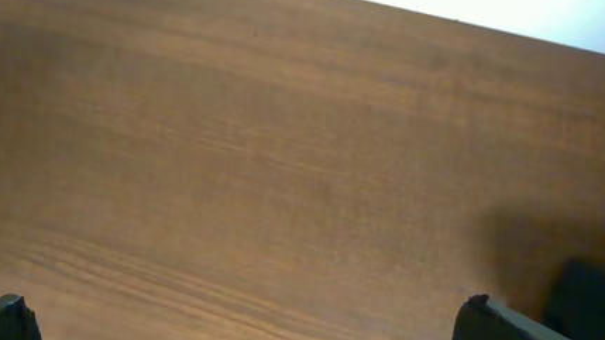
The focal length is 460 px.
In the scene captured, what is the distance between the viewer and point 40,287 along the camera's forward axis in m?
0.424

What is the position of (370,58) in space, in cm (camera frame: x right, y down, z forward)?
(8.1, -13.6, 56.9)

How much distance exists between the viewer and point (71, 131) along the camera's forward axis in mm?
480

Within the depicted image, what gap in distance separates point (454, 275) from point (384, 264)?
7.2 cm

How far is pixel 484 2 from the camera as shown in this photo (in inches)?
22.55

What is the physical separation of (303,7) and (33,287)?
447mm

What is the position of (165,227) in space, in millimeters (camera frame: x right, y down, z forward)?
(-142, 60, 462)

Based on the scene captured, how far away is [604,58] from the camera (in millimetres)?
620

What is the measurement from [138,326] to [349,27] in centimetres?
42.2

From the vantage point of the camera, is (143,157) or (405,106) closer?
(143,157)

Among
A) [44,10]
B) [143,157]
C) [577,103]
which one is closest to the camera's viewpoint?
[143,157]

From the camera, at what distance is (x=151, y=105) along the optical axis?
0.505 m

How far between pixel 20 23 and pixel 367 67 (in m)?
0.429

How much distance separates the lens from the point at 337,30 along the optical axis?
576 millimetres

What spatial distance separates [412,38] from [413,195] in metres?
0.205

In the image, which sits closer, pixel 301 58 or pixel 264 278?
pixel 264 278

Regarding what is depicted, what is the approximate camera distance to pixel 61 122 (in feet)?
1.582

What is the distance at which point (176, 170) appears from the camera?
484 millimetres

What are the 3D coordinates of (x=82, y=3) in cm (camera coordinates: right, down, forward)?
(-27.6, -20.9, 53.6)

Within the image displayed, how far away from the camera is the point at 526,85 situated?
58.9 centimetres

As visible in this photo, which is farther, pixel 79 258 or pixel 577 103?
pixel 577 103

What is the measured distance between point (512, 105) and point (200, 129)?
37.0 centimetres

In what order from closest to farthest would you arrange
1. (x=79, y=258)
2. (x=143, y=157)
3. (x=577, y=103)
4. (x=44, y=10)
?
(x=79, y=258), (x=143, y=157), (x=44, y=10), (x=577, y=103)
